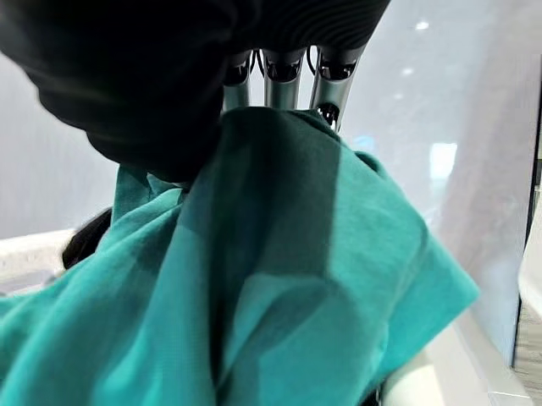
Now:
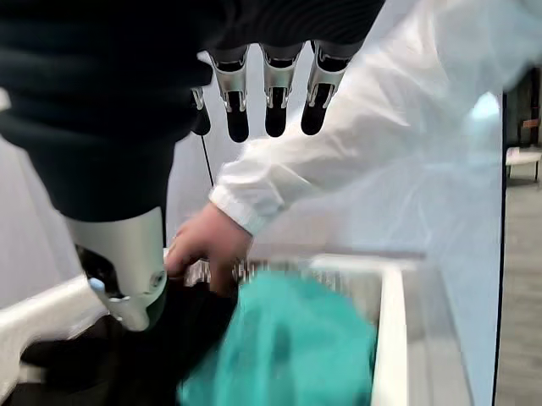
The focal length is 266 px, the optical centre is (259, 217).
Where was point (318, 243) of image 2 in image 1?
hidden
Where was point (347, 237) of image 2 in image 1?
hidden
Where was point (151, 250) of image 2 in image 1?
moved
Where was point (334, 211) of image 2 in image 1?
hidden
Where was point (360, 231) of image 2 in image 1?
hidden
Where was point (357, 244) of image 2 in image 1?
hidden
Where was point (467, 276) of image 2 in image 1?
[477, 309]
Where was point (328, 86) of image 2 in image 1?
on the gripper
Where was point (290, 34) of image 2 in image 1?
on the gripper
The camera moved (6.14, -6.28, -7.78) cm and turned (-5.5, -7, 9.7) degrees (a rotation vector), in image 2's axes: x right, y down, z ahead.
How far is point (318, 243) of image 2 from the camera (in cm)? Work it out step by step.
Same point in image 1: hidden, so can't triangulate
Depth ≈ 63.0 cm
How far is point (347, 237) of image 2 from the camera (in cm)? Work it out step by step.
Same point in image 1: hidden, so can't triangulate
Depth ≈ 59.5 cm
